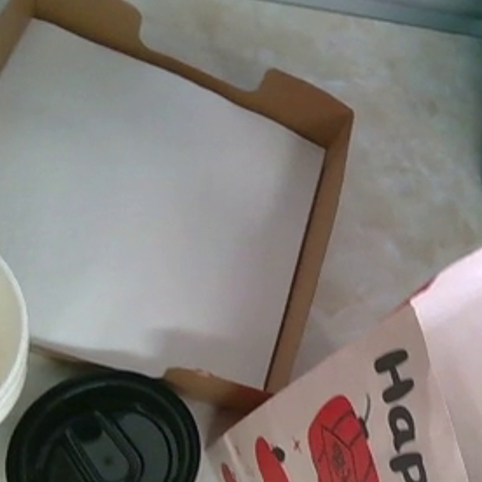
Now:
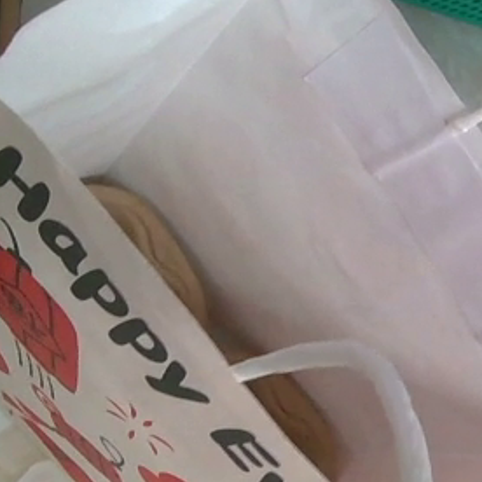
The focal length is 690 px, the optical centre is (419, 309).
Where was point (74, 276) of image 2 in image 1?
[396, 452]
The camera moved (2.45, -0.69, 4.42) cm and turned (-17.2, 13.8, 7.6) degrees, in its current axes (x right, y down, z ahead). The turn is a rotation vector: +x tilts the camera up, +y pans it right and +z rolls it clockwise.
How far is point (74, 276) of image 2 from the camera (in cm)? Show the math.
In image 1: (396, 452)
Lens distortion: small
With the camera's turn undone = (396, 452) rotated by (17.2, -13.8, -7.6) degrees = (232, 257)
Parallax in x = 232 - 74 = 158 px
Pixels from centre = 232 - 419 = -187 px
Depth = (focal length · move right - pixels from centre · move ahead) / parallax = (690 · 2.45 - (-187) · 4.42) / 158 = (1690.5 - (-826.54)) / 158 = 2517.04 / 158 = 15.9 cm
